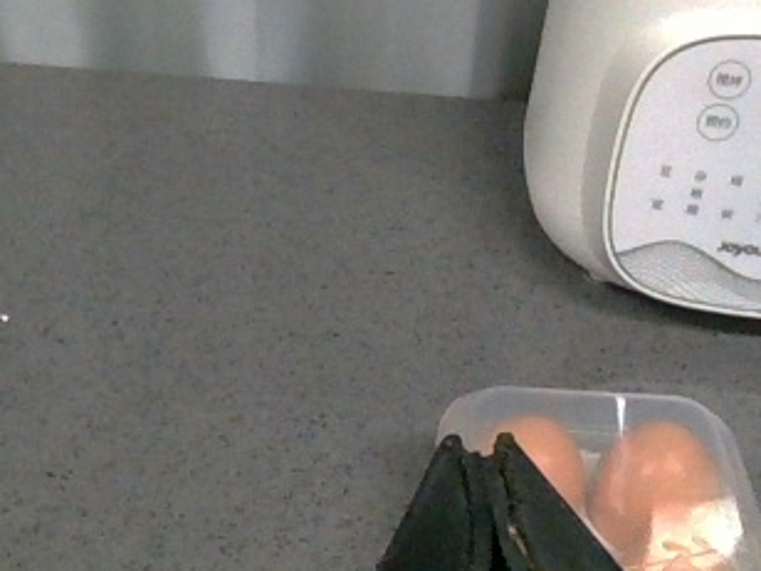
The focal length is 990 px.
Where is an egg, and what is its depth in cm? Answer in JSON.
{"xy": [559, 448], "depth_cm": 31.8}
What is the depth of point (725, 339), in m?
0.472
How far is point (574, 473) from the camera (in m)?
0.321
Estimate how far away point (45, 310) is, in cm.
45.7
